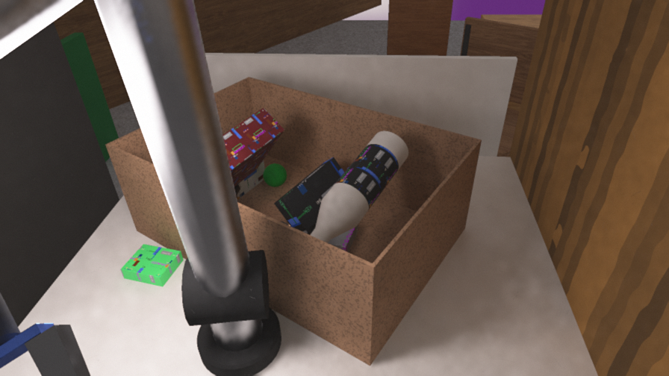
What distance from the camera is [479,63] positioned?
127.9cm

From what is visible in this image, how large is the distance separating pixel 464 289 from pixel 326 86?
29.92 inches

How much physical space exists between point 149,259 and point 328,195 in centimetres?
39.4

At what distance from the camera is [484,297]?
2.738 ft

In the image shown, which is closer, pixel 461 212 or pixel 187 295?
pixel 187 295

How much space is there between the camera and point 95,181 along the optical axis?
4.398 feet

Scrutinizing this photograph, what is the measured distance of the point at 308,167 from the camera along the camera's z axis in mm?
1178

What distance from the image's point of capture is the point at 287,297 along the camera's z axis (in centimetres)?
77.0

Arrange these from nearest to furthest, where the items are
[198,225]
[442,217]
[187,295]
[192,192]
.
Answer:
[192,192]
[198,225]
[187,295]
[442,217]

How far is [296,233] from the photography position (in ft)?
2.17

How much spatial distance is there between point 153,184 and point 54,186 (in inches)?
19.78

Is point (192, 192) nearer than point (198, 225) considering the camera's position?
Yes

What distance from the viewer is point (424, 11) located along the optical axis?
8.807 ft

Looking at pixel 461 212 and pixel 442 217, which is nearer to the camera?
pixel 442 217

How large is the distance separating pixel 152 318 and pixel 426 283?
0.50m

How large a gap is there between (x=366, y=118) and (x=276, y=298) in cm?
43.0

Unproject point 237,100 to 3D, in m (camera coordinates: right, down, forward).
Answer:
(-0.240, -0.218, 1.134)

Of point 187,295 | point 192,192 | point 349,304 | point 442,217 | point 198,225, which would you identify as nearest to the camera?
point 192,192

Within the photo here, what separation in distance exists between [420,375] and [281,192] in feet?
1.81

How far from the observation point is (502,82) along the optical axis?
1.30 metres

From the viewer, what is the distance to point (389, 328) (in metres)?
0.75

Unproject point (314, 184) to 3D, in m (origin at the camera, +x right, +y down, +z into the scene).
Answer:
(-0.041, -0.007, 0.951)

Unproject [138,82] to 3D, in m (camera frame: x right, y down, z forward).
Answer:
(-0.175, -0.094, 0.408)
